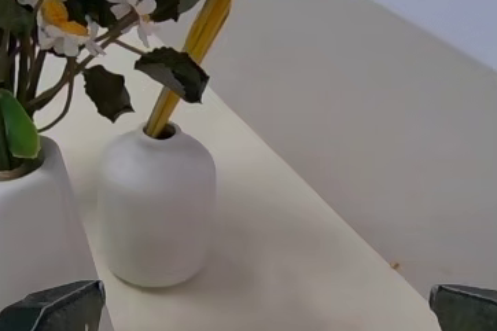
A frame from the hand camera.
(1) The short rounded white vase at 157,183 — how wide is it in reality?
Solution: Approximately 6.9cm
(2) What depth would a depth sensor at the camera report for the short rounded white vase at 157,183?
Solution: Approximately 29.9cm
